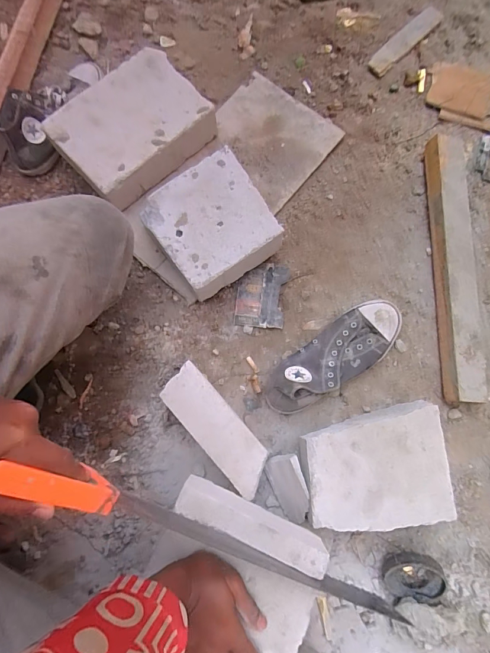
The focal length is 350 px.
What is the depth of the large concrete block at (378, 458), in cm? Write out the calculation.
Endpoints: (306, 483), (447, 458)
Real size ~ 22.3 cm
Apparent size = sqrt((447 - 306)**2 + (483 - 458)**2) = 143 px
Distance from the camera = focal length * real size / apparent size = 350 * 22.3 / 143 = 54.6 cm
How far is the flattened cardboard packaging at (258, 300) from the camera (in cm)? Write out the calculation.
Endpoints: (265, 263), (265, 329)
Real size ~ 12.2 cm
Apparent size = 329 - 263 = 66 px
Distance from the camera = focal length * real size / apparent size = 350 * 12.2 / 66 = 64.7 cm
